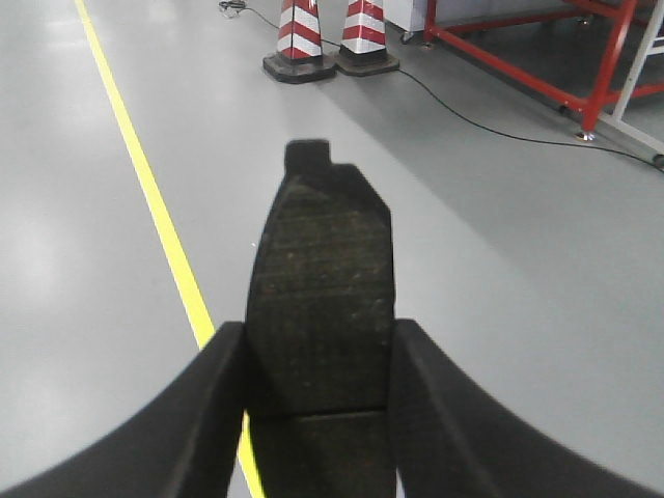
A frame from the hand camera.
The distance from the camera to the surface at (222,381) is 10 centimetres.
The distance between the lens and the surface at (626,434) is 122 centimetres.
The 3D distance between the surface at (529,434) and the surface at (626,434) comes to 141 centimetres.
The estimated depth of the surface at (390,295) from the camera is 12 centimetres.
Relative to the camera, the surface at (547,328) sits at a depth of 146 centimetres.
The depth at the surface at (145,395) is 125 centimetres.
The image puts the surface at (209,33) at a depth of 338 centimetres.
